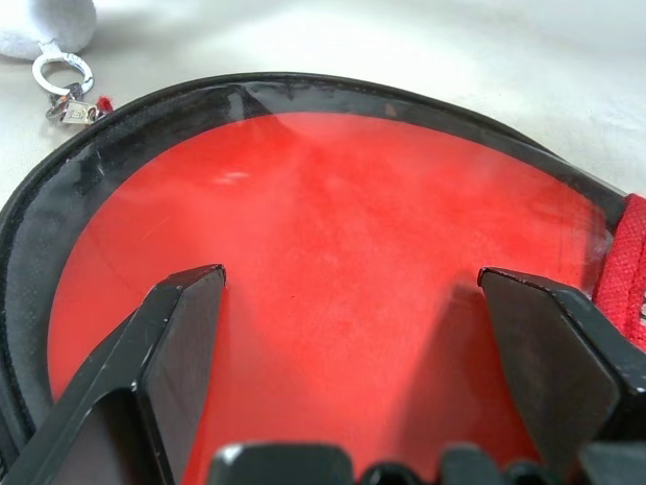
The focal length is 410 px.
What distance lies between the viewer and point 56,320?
0.287 ft

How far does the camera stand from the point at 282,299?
0.107 meters

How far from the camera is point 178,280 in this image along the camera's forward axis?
8.6 cm

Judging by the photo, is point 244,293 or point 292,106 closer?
point 244,293

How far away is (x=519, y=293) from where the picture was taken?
87mm

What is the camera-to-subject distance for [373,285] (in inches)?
4.40

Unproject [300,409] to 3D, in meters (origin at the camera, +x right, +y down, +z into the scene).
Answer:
(-0.005, 0.037, 0.090)

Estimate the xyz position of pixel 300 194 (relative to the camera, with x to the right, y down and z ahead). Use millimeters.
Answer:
(-7, -15, 129)

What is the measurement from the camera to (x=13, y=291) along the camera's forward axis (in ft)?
0.283

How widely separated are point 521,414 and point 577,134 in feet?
0.493

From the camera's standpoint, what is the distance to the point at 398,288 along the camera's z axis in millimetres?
112

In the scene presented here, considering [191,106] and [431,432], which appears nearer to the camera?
[431,432]

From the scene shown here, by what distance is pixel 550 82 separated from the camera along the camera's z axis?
0.671 ft

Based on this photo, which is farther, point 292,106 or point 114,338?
point 292,106

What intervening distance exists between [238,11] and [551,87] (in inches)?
6.58

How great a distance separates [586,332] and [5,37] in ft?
0.702

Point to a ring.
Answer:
[61,71]

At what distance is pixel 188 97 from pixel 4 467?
11.5 cm
